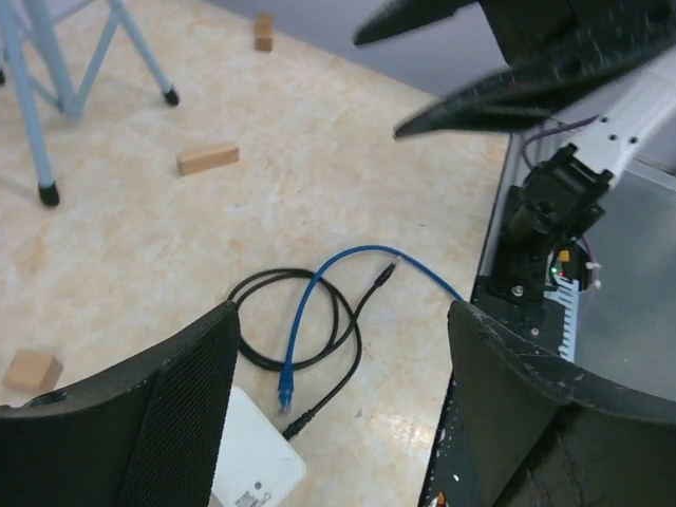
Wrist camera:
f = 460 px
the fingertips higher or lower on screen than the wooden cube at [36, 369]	higher
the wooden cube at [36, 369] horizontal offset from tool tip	26 centimetres left
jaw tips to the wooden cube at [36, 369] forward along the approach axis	9 centimetres
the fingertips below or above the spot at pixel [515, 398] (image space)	above
